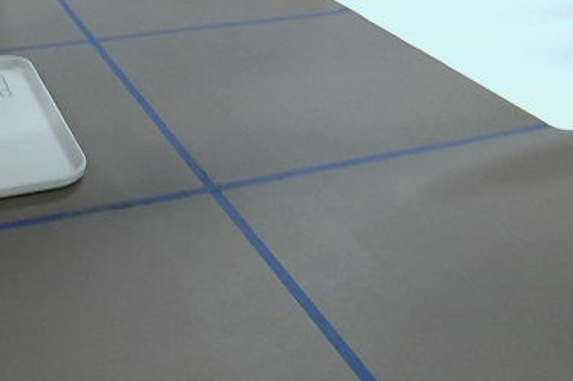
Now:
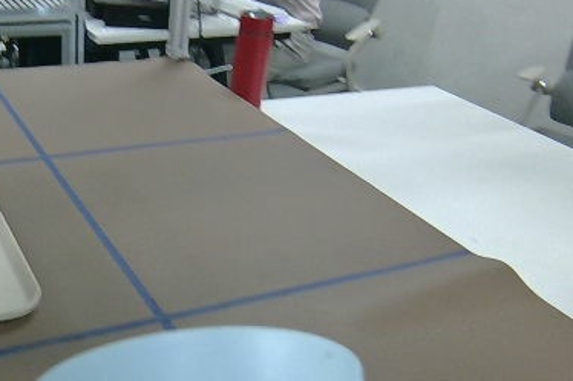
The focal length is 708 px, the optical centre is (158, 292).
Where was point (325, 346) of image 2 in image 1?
moved
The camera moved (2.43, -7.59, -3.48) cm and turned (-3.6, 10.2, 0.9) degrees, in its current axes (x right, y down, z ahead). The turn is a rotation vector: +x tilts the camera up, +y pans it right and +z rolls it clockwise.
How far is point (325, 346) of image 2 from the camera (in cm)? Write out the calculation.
Same point in image 1: it moved, so can't triangulate
Depth ≈ 14.6 cm
